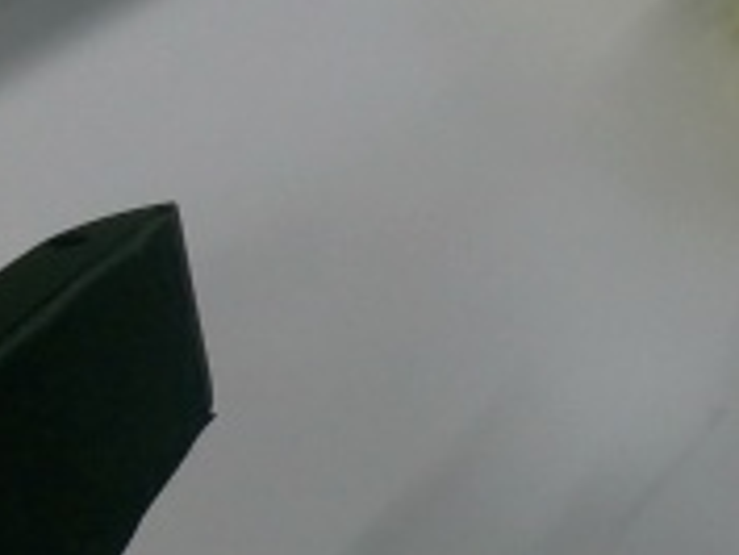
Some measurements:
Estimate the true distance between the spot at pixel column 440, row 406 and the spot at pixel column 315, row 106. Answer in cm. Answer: It comes to 7 cm.
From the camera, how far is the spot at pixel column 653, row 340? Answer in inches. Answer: Roughly 6 in from the viewpoint.
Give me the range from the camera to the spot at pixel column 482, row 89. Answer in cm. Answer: The camera is 18 cm from the spot at pixel column 482, row 89.
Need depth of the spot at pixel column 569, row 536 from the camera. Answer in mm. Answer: The camera is 131 mm from the spot at pixel column 569, row 536.
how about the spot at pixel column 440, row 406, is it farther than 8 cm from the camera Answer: Yes.
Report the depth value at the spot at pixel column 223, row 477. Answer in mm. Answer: Its depth is about 146 mm.
